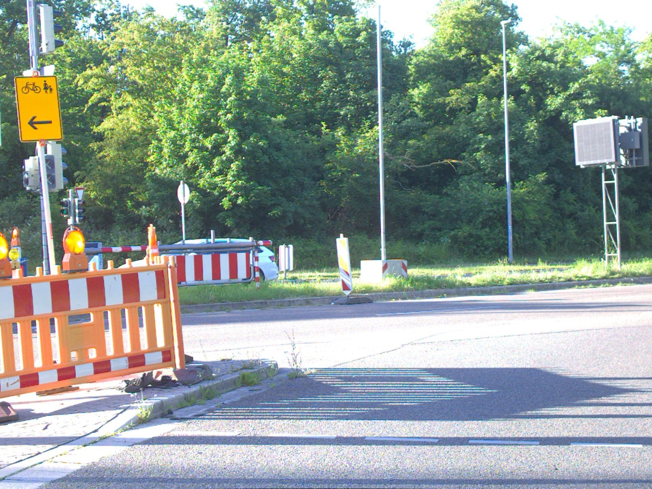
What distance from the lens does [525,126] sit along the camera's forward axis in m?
62.9

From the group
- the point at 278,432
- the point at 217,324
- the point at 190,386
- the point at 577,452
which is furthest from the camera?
the point at 217,324

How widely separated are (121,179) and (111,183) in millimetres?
798

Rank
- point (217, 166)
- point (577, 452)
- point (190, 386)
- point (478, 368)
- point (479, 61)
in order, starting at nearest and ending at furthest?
point (577, 452)
point (190, 386)
point (478, 368)
point (217, 166)
point (479, 61)

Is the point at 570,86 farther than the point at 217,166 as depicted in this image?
Yes

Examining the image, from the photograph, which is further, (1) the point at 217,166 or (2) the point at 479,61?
(2) the point at 479,61

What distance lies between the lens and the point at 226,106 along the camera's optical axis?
55839 millimetres

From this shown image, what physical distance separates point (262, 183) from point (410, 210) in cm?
922

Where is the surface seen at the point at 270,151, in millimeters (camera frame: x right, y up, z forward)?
(-2188, 3651, 55083)

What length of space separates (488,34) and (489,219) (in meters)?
12.1

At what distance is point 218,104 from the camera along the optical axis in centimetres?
5553

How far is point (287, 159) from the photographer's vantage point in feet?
183

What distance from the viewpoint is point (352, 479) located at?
842cm

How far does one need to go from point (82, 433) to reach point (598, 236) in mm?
54656

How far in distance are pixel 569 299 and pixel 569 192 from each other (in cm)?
3974

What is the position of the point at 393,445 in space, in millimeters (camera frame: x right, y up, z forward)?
(466, -1378, 9665)

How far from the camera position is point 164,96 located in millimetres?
62616

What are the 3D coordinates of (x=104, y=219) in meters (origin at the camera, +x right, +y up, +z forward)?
(-9.77, 1.08, 61.65)

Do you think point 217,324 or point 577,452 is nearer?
point 577,452

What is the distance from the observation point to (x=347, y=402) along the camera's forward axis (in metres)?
11.9

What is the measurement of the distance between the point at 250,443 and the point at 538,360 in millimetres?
6316

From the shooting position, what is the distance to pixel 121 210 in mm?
60210

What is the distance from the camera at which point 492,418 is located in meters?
11.0
